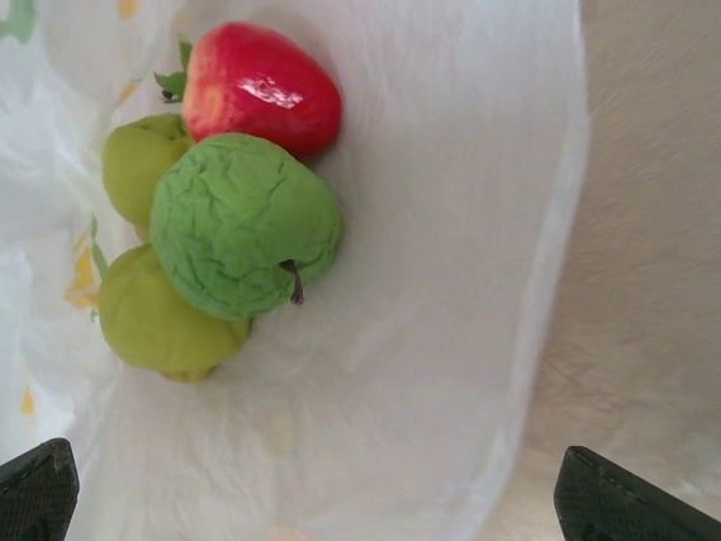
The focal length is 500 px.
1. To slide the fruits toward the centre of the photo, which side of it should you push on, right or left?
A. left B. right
A
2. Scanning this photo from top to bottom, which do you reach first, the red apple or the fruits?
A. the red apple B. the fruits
A
